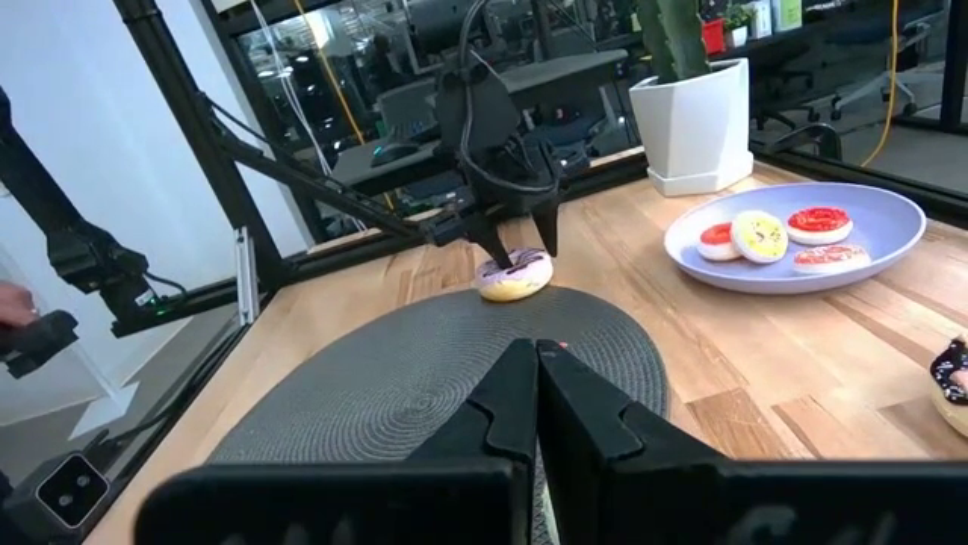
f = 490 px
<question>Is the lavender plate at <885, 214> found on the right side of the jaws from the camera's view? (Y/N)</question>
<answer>Y</answer>
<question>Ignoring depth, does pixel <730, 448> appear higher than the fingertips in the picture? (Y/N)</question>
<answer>N</answer>
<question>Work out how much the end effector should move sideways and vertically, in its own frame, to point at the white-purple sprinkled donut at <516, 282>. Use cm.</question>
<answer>1.2 cm right; 12.4 cm down</answer>
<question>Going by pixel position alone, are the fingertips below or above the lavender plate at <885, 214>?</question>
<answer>below</answer>
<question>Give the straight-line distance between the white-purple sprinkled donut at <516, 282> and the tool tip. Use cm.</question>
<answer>38.2 cm</answer>
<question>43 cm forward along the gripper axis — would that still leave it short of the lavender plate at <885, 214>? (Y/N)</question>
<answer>N</answer>
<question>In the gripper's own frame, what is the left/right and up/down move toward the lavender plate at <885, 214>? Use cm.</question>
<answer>32.1 cm right; 4.1 cm down</answer>
